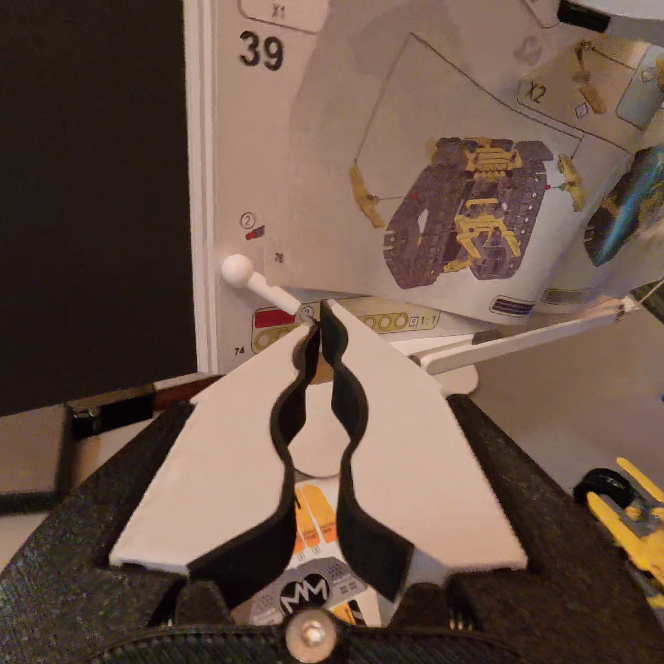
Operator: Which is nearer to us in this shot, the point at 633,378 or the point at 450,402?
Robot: The point at 450,402.
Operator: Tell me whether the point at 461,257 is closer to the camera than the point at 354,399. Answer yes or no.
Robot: No
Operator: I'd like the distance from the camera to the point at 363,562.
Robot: It's 70 mm away.
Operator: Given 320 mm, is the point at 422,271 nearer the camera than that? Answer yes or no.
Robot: Yes
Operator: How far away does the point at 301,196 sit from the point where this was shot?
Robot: Roughly 137 mm.
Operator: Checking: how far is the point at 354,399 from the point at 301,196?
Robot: It's about 71 mm.
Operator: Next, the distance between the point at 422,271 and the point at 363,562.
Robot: The distance is about 128 mm.
